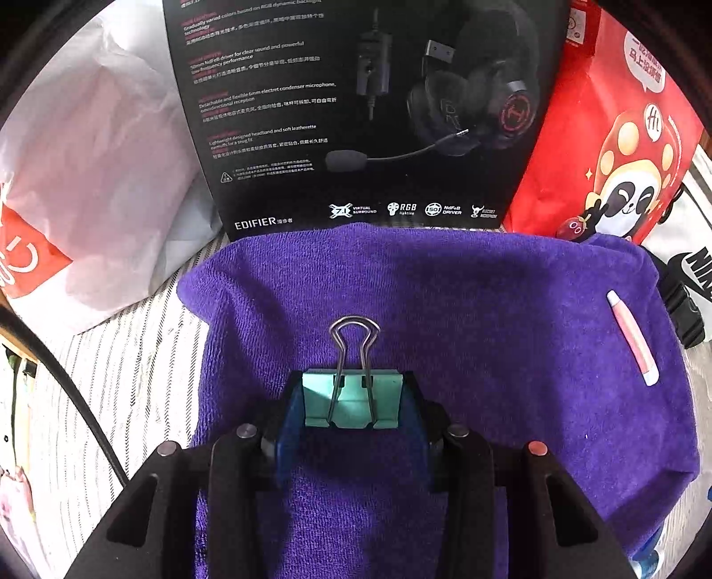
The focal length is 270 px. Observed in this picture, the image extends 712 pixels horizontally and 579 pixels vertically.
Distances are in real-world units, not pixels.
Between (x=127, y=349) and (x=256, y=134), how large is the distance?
157 mm

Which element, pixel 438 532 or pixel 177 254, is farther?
pixel 177 254

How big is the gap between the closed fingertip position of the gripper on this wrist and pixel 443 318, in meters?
0.059

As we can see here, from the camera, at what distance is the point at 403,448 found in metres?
0.110

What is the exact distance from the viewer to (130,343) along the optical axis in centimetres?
14.0

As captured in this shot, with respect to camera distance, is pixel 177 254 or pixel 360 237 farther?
pixel 177 254

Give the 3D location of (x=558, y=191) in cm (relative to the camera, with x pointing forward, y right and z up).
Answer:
(13.7, 14.5, 8.2)

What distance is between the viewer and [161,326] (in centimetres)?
14.7

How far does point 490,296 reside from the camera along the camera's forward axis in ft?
0.481

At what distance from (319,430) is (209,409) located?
0.050 metres

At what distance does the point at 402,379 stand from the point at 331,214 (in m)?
0.113

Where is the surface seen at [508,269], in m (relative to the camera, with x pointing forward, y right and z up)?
(0.142, 0.093, 0.024)

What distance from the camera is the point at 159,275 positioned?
0.498ft

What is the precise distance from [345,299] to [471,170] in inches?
4.51

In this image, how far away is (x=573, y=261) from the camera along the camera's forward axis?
0.139 meters

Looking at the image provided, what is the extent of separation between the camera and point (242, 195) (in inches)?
5.74

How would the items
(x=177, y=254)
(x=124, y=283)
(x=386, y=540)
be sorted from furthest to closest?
(x=177, y=254)
(x=124, y=283)
(x=386, y=540)

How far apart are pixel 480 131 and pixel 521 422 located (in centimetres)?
16.2

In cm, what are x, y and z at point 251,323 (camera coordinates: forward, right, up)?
(11.7, -4.5, -0.6)

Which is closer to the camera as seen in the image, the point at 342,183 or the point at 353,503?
the point at 353,503

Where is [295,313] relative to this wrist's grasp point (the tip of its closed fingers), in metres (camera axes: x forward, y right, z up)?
(0.003, -0.028, 0.033)

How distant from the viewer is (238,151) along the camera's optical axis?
0.397ft

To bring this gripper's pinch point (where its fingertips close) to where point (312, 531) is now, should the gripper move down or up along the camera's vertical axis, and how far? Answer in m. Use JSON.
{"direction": "down", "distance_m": 0.062}

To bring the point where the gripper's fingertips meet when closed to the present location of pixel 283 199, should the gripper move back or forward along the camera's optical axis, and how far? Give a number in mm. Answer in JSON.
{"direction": "forward", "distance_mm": 23}

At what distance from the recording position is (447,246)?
5.28 inches

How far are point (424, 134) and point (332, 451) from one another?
0.548 ft

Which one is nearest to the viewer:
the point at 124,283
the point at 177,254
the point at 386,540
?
the point at 386,540
